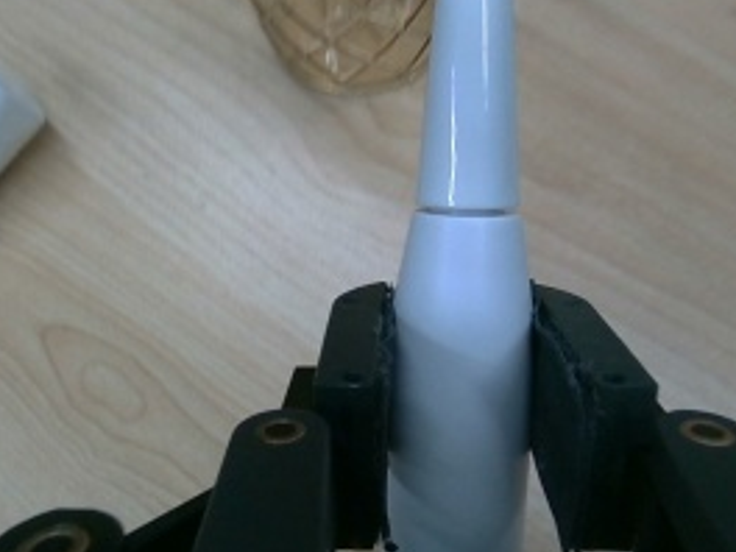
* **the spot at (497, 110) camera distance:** 0.089 m
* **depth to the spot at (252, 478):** 0.063 m
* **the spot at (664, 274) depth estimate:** 0.178 m
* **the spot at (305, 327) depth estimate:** 0.187 m
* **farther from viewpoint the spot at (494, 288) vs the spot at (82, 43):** The spot at (82, 43)
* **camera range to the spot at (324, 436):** 0.070 m
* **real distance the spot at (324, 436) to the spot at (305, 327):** 0.118 m
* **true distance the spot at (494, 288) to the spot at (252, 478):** 0.045 m
